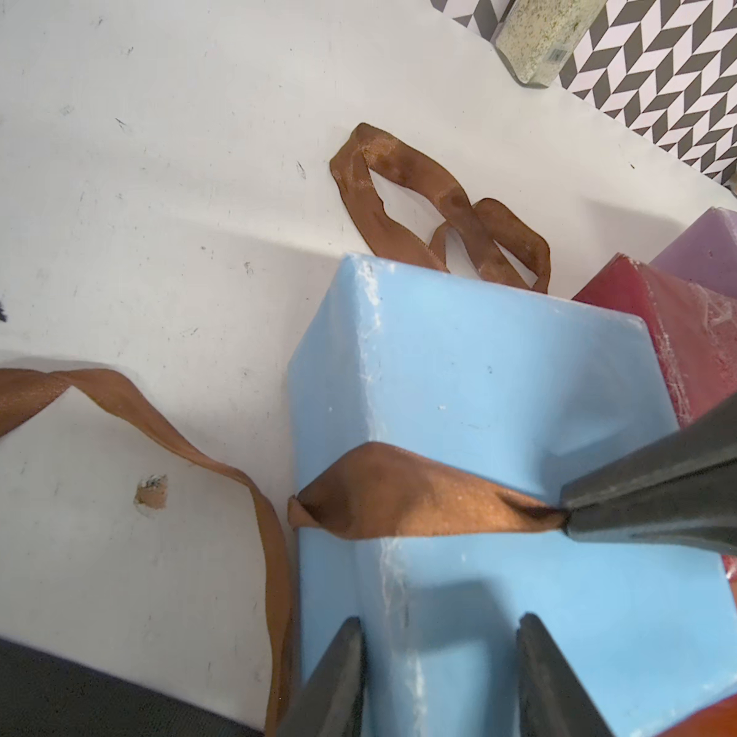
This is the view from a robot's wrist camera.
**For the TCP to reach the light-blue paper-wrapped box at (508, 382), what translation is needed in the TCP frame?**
right 0.031m / up 0.032m / forward 0.050m

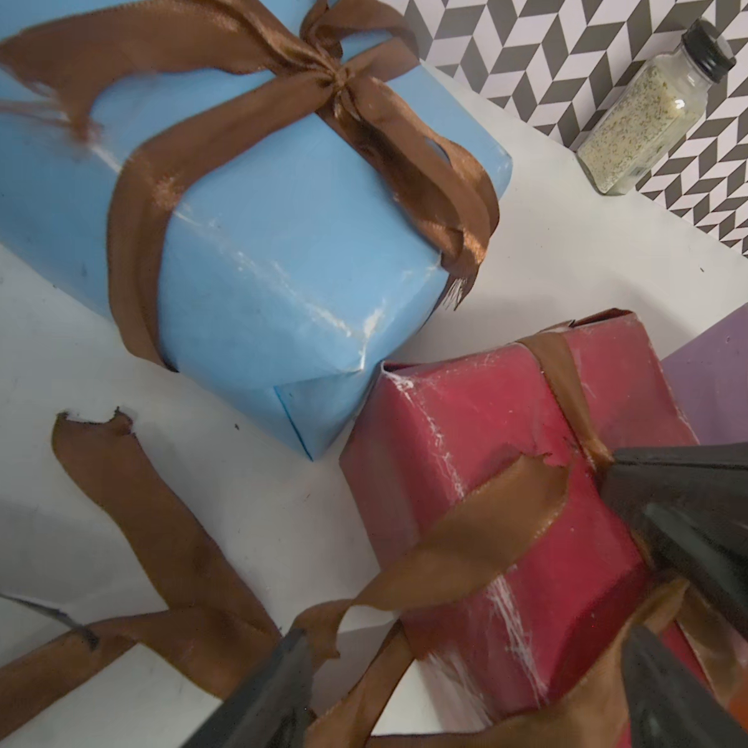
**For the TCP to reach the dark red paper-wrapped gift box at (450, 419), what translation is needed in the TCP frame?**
right 0.005m / up 0.021m / forward 0.051m

